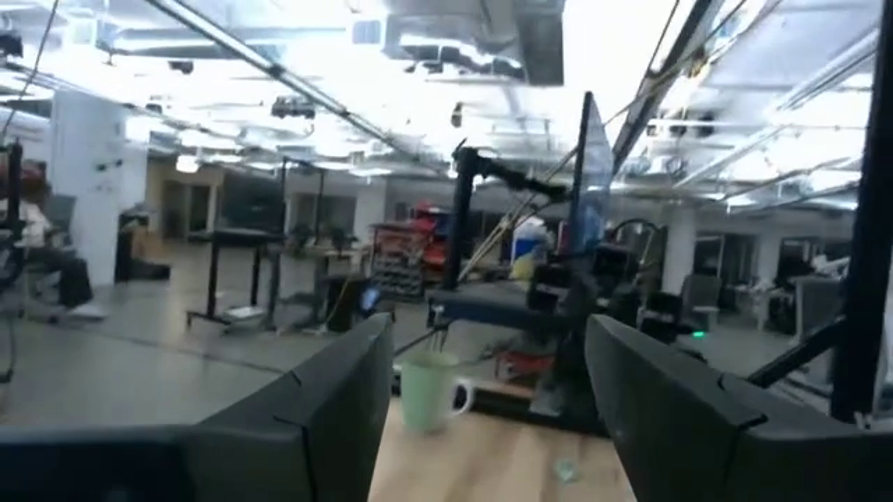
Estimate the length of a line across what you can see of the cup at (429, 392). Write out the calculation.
True size ≈ 10.6 cm
Edge pixels: (401, 392), (472, 392)
Apparent size = 472 - 401 = 71 px
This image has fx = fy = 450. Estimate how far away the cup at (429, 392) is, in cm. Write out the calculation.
Distance from the camera = focal length * true size / apparent size = 450 * 10.6 / 71 = 67.2 cm
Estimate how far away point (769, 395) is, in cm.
6.7
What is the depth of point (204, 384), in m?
2.494
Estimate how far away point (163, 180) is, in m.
4.586
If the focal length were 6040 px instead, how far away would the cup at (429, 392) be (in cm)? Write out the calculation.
Distance from the camera = focal length * true size / apparent size = 6040 * 10.6 / 71 = 901.7 cm
